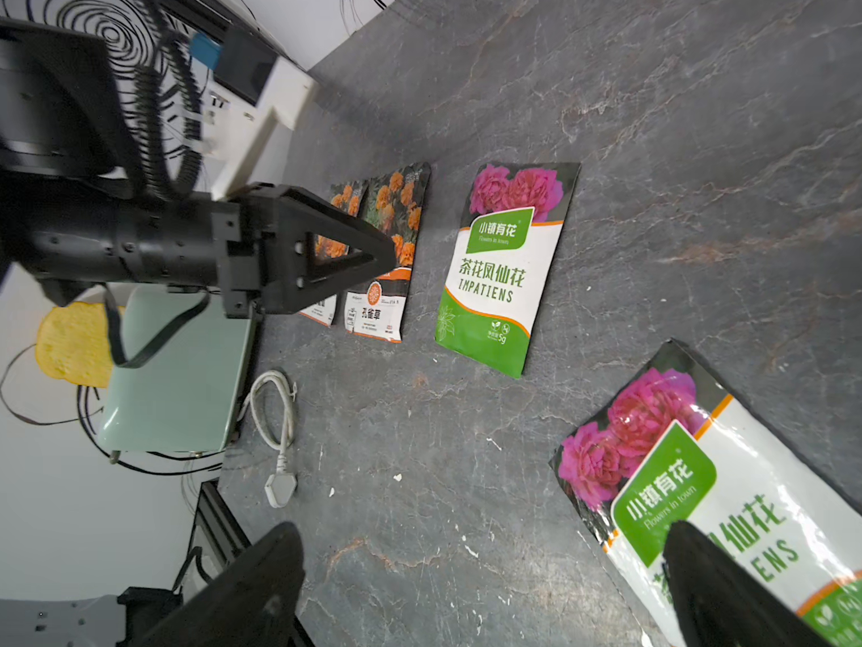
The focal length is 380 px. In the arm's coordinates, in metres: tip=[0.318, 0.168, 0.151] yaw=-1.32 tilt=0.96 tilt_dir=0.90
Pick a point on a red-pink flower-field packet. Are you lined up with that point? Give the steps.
Red-pink flower-field packet: at (672, 455)
Going straight down, the gripper lands at: (662, 484)
Offset right in the picture ≈ 0.007 m
Offset up in the picture ≈ 0.014 m
Picture right, in the arm's axes = (cos(yaw), sin(yaw)) = (cos(-1.32), sin(-1.32)) = (0.248, -0.969)
Picture up, in the arm's axes = (-sin(yaw), cos(yaw)) = (0.969, 0.248)
Move = offset right × picture right + offset up × picture up = 0.007 × (0.248, -0.969) + 0.014 × (0.969, 0.248) = (0.015, -0.003) m
Target = tip + move = (0.318, 0.168) + (0.015, -0.003) = (0.333, 0.165) m
Distance to move = √(0.015² + (-0.003)²) = 0.015 m
Lined up (within 0.02 m)? 0.015 < 0.02, so yes
